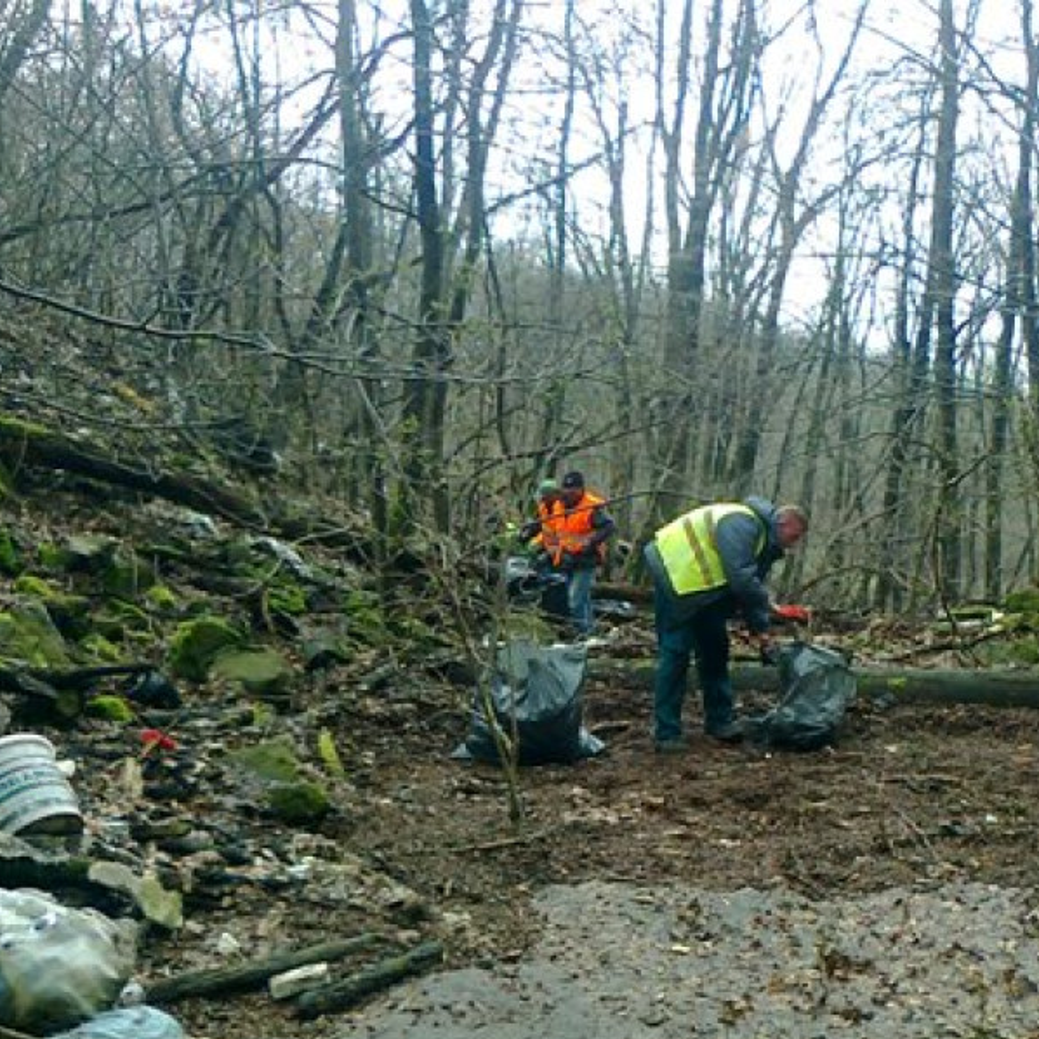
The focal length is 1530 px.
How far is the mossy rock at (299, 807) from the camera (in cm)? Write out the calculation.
Edge pixels: (265, 803), (332, 803)
True size: about 27.6 cm
Size in the image = 332 - 265 = 67 px
Depth = focal length * true size / size in the image = 1530 * 27.6 / 67 = 630.3 cm
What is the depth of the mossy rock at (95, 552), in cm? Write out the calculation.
Edge pixels: (63, 552), (117, 552)
True size: about 33.1 cm
Size in the image = 117 - 63 = 54 px
Depth = focal length * true size / size in the image = 1530 * 33.1 / 54 = 937.8 cm
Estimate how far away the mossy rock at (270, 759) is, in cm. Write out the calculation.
Edge pixels: (230, 766), (299, 759)
True size: about 30.8 cm
Size in the image = sqrt((299 - 230)^2 + (766 - 759)^2) = 69 px
Depth = focal length * true size / size in the image = 1530 * 30.8 / 69 = 683.0 cm
